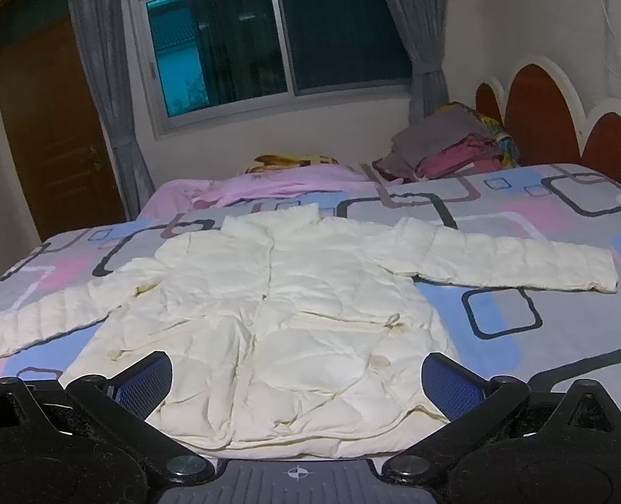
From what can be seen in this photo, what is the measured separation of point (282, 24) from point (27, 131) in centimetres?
192.4

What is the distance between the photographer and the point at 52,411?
0.071 meters

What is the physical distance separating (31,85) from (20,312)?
2.279m

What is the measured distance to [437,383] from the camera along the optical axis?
11.5 cm

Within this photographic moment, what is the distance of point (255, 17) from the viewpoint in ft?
6.533

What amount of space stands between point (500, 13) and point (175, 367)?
89.49 inches

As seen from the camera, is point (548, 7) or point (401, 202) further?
point (548, 7)

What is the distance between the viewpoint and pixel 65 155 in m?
2.180

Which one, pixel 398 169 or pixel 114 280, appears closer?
pixel 114 280

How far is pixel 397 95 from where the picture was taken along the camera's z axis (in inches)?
85.73

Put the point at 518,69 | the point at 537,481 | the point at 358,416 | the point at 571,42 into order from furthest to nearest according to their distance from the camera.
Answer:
the point at 518,69
the point at 571,42
the point at 358,416
the point at 537,481

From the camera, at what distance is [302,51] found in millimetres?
2098

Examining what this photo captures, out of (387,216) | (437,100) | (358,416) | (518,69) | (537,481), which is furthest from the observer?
(437,100)

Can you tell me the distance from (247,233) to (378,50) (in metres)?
1.864

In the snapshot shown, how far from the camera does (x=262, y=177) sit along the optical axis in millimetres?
1300

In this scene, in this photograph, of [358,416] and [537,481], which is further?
[358,416]

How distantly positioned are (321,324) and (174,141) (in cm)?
209.3

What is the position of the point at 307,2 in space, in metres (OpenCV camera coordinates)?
(-0.008, -1.519, 1.960)

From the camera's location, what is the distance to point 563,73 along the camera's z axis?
1.205 metres

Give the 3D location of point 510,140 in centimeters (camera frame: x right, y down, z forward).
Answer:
(97.1, -54.6, 160.8)

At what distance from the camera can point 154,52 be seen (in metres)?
2.029

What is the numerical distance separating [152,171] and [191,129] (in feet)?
1.245

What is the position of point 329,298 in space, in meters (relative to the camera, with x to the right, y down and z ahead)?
(0.027, 0.067, 0.545)
